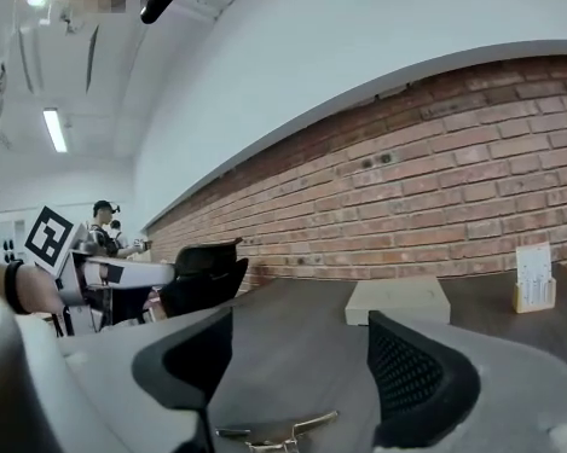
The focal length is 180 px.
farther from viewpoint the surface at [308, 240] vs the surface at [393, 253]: the surface at [308, 240]
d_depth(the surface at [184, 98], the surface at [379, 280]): 77 centimetres
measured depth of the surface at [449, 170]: 43 centimetres
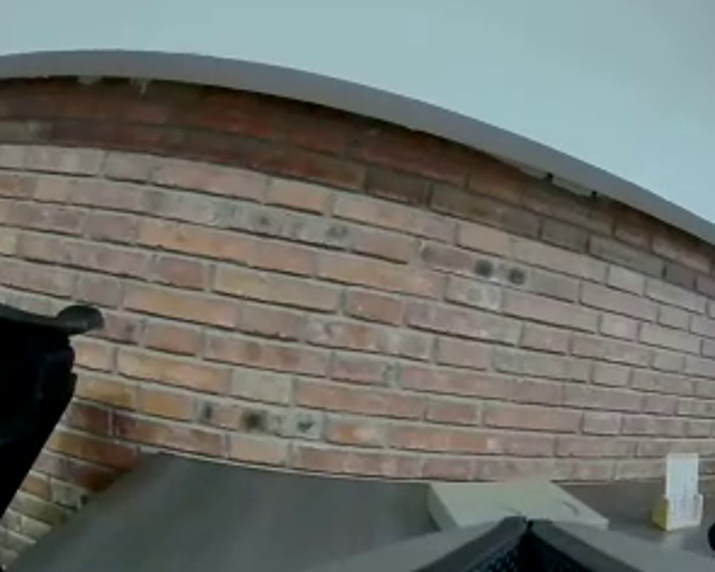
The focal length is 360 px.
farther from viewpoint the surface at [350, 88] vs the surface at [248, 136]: the surface at [248, 136]
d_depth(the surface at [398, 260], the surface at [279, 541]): 26 centimetres
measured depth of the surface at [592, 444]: 64 centimetres
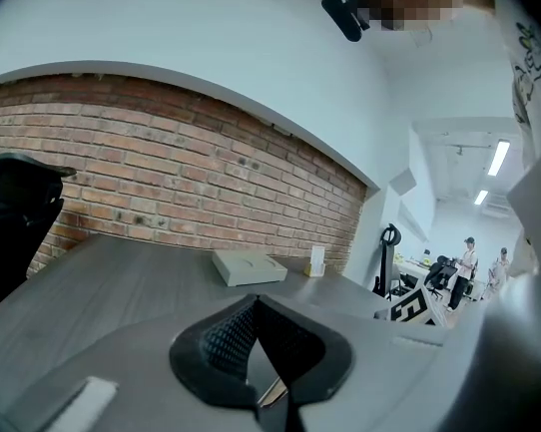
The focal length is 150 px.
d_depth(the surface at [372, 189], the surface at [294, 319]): 112 centimetres
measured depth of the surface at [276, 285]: 50 centimetres
